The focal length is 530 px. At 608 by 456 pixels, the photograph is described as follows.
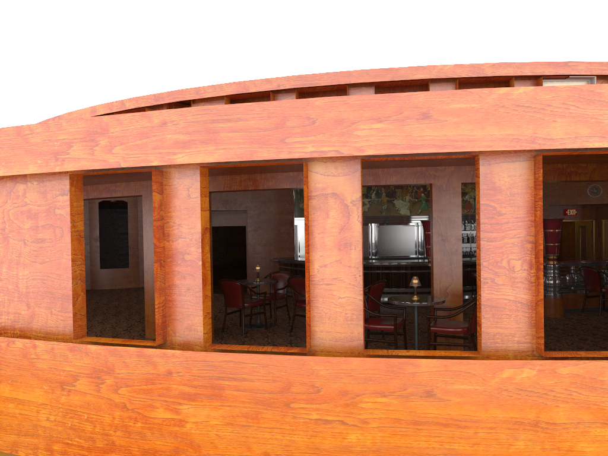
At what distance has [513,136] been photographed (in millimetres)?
3649

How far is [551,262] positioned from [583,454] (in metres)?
5.55

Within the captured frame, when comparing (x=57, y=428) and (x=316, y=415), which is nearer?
(x=316, y=415)

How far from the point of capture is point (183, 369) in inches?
163

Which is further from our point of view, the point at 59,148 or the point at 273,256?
the point at 273,256

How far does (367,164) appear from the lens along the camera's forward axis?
19.4 ft

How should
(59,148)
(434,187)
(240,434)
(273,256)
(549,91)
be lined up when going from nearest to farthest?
(549,91)
(240,434)
(59,148)
(434,187)
(273,256)

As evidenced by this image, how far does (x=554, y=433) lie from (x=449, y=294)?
2.76 metres

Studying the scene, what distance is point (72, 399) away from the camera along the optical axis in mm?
4500

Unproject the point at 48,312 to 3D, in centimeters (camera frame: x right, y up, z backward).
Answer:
(-236, -71, -487)

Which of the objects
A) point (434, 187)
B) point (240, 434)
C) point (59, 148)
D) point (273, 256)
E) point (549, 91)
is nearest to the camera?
point (549, 91)

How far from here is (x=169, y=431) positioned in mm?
4197

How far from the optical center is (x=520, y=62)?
20.8 feet

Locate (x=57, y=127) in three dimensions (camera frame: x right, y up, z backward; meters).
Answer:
(-2.11, 0.92, -4.49)

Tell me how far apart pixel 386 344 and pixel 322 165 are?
3575 millimetres

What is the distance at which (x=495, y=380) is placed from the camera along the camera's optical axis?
3689 mm

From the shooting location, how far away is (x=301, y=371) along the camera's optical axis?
3913 millimetres

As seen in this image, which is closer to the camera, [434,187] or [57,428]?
[57,428]

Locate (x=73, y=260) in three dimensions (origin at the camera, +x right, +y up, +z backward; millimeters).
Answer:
(-2000, -217, -4564)

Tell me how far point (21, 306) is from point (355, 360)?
10.8 feet

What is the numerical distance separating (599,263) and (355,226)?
7163 mm

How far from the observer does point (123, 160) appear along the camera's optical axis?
14.0 ft

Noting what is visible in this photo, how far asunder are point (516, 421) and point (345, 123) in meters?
2.43
